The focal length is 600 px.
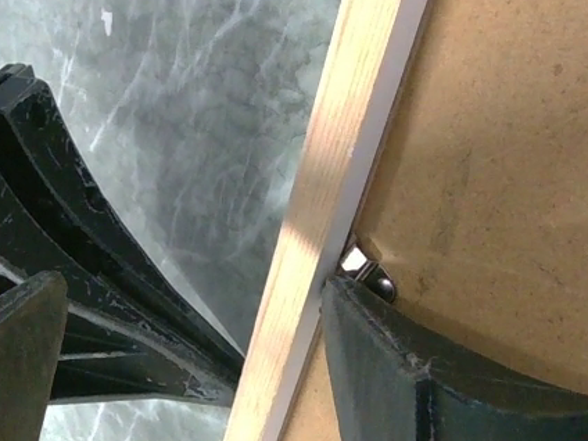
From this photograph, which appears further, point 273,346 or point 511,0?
point 273,346

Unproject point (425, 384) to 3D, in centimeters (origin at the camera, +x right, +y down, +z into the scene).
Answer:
(1.7, 2.1, 8.1)

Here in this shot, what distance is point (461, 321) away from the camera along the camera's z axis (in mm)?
130

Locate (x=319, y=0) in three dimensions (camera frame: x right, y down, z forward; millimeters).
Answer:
(6, -57, 156)

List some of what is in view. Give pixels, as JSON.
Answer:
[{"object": "small metal clip", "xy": [369, 279]}]

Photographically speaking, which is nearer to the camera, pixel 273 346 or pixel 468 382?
pixel 468 382

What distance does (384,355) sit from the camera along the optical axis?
97 mm

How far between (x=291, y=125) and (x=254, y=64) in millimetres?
24

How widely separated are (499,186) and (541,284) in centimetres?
1.9

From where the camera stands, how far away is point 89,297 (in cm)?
17.3

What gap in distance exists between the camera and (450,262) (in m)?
0.129

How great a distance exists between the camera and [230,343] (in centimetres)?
22.3

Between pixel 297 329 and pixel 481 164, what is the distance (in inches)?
2.59

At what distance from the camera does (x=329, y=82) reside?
5.21 inches

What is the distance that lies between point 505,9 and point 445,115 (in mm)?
22

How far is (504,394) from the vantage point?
77 mm

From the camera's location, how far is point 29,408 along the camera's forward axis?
11.5 cm

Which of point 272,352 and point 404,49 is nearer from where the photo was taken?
point 404,49
